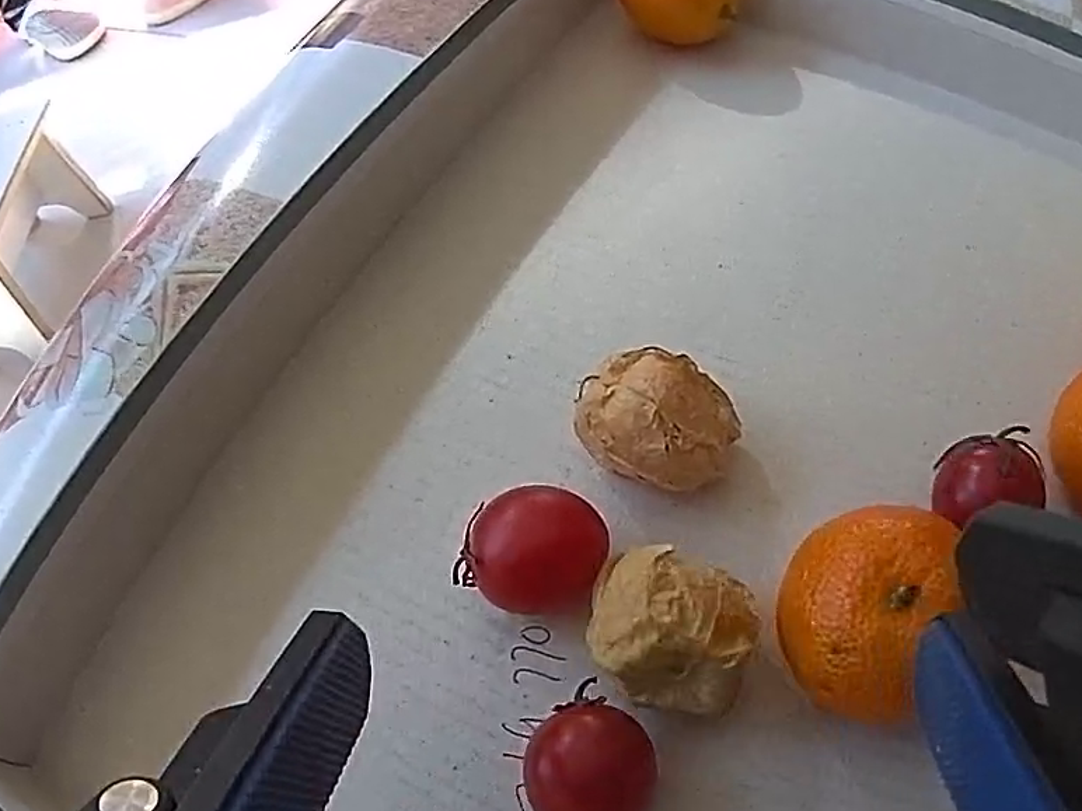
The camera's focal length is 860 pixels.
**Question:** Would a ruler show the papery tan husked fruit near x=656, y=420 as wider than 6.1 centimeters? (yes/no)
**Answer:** No

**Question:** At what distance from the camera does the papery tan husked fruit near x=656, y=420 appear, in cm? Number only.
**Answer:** 15.4

